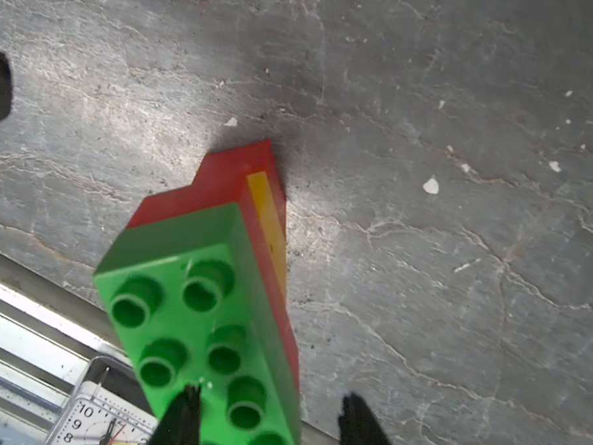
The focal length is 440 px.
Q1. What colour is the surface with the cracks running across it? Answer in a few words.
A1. Dark grey

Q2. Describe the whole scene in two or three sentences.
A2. A stack of toy building bricks, with a green studded one on top and red and yellow ones below, stands over a worn, cracked grey surface. Silvery metal rails and part of a white device with printed markings are at the lower left. Blurry dark shapes, likely gripper fingers, show at the bottom edge.

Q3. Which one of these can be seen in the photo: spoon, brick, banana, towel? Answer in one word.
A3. Brick

Q4. Where along the depth axis is the spot at pixel (44, 245), counting from the camera? I need it in mm. Roughly is fine. Use a full sentence.
A4. The distance from the camera to the spot at pixel (44, 245) comes out to 223 millimeters.

